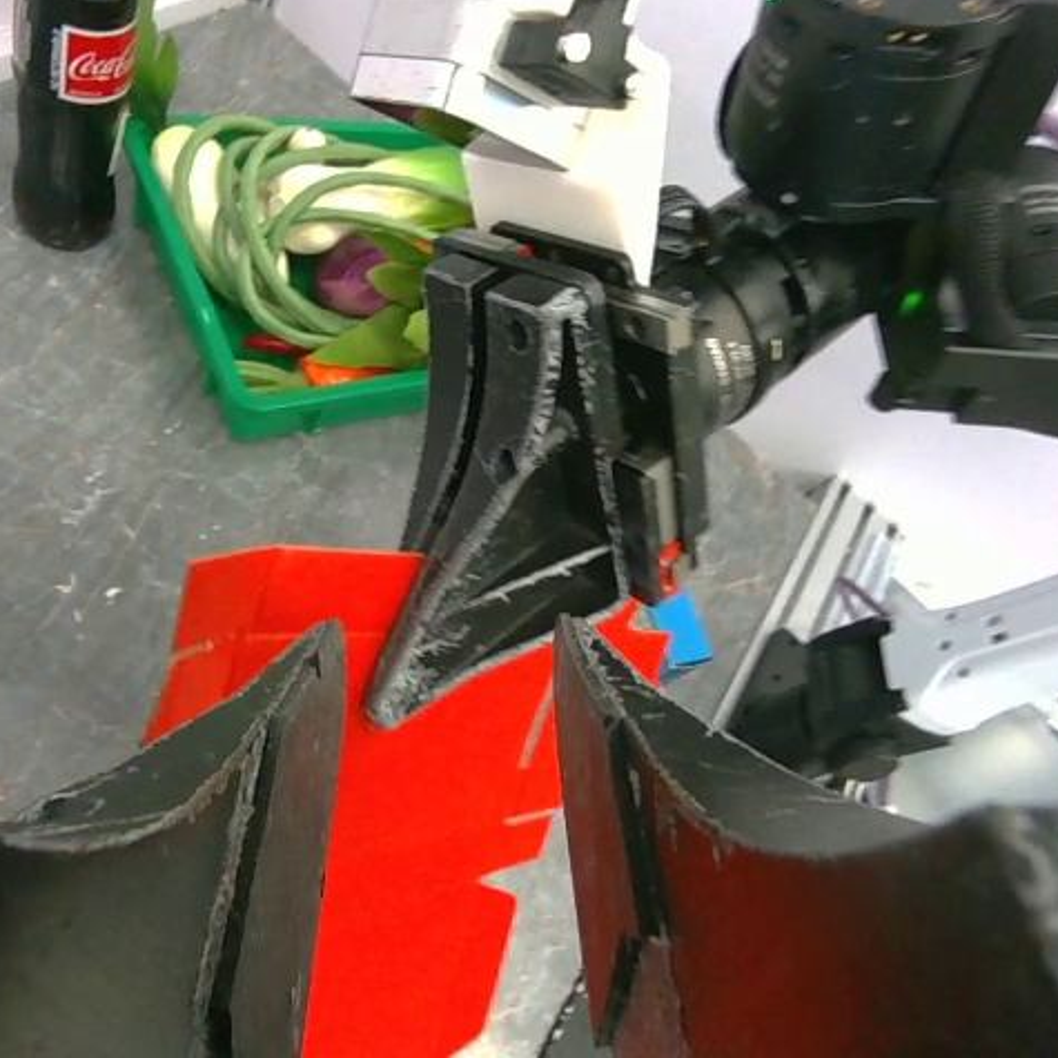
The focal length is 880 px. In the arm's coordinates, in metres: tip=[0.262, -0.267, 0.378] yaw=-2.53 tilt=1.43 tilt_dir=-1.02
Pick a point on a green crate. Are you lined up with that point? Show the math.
Green crate: at (255, 417)
Where the gripper would land if it went straight down: (180, 921)
Gap right in the picture ≈ -0.006 m (as if seen from straight overhead; perspective puts the point's pixel right of the landing spot)
Gap up in the picture ≈ 0.274 m
Picture right, in the arm's axes = (cos(yaw), sin(yaw)) = (cos(-2.53), sin(-2.53)) = (-0.819, -0.574)
Picture up, in the arm's axes = (-sin(yaw), cos(yaw)) = (0.574, -0.819)
Move = gap right · picture right + gap up · picture up = -0.006 · (-0.819, -0.574) + 0.274 · (0.574, -0.819) = (0.162, -0.221) m
Target = tip + move = (0.262, -0.267) + (0.162, -0.221) = (0.424, -0.488) m
Distance to move = √(0.162² + (-0.221)²) = 0.274 m
Lined up (within 0.02 m)? 0.274 ≥ 0.02, so no
